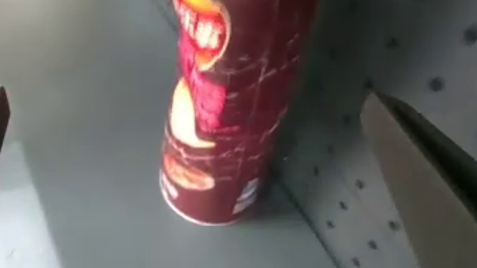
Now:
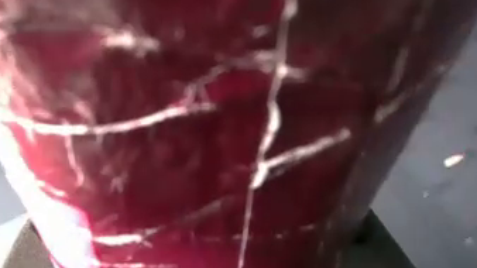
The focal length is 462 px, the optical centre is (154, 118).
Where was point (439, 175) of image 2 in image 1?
hidden
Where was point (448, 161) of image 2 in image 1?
hidden
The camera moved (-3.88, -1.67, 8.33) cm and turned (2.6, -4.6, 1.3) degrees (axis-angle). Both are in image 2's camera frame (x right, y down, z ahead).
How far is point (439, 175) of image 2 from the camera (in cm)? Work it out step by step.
In image 1: hidden, so can't triangulate
Depth by eye ≈ 21.7 cm
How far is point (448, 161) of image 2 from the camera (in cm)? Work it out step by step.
In image 1: hidden, so can't triangulate
Depth by eye ≈ 21.0 cm
